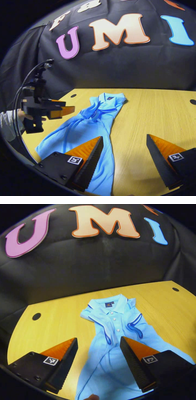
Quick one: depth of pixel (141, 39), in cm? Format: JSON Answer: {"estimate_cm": 32.5}
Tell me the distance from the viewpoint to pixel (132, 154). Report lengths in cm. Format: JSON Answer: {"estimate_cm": 18.9}
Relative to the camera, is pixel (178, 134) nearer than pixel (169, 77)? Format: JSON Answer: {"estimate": true}
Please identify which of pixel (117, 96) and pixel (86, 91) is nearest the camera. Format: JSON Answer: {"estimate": "pixel (117, 96)"}
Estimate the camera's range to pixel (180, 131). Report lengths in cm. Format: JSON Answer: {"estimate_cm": 16.7}
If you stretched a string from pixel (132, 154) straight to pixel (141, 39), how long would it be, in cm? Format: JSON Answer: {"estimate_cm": 58.1}
